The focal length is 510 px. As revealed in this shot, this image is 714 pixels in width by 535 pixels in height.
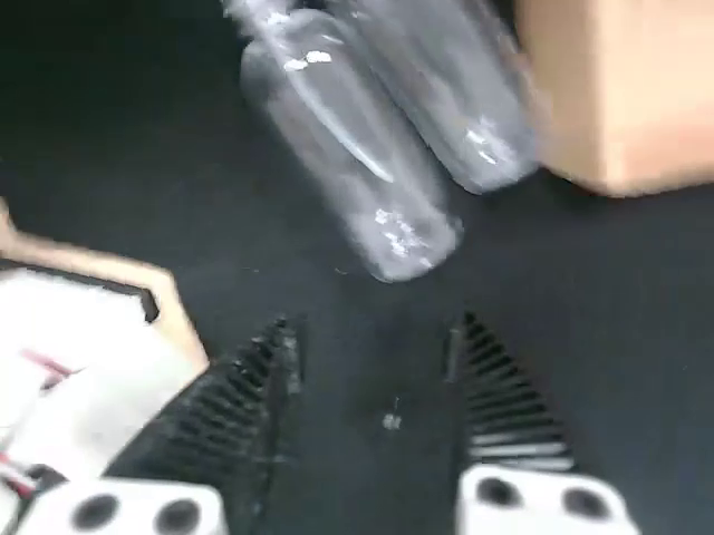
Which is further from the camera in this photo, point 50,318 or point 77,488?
point 50,318

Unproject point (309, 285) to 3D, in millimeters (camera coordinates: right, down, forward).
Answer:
(-18, 11, 220)

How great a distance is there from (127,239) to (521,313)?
178 millimetres

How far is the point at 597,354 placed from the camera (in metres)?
0.254

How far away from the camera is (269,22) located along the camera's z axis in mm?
167

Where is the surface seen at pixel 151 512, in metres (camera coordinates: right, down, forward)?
(-0.029, 0.036, 0.073)

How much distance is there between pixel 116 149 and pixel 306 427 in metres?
0.151

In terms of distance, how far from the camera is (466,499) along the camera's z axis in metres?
0.076

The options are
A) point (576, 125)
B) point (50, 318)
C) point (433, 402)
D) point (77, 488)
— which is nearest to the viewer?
point (77, 488)

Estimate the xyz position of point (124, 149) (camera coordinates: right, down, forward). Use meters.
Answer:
(-0.085, -0.042, 0.191)

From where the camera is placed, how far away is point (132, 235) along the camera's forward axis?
20.2 cm

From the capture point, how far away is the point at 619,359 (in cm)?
25.6

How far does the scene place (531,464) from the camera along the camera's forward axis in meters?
0.083

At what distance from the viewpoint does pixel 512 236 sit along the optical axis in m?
0.225

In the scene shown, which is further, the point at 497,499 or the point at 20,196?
the point at 20,196

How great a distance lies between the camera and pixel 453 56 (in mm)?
166

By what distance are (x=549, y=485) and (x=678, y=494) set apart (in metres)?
0.291

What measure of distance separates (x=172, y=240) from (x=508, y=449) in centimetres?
15.9

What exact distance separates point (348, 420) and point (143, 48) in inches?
7.26

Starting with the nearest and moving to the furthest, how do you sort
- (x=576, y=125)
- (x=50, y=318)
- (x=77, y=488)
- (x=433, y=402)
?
(x=77, y=488) < (x=576, y=125) < (x=50, y=318) < (x=433, y=402)

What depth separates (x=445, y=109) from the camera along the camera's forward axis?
17.4 cm

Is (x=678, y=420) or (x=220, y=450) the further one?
(x=678, y=420)

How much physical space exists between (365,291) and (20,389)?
145mm
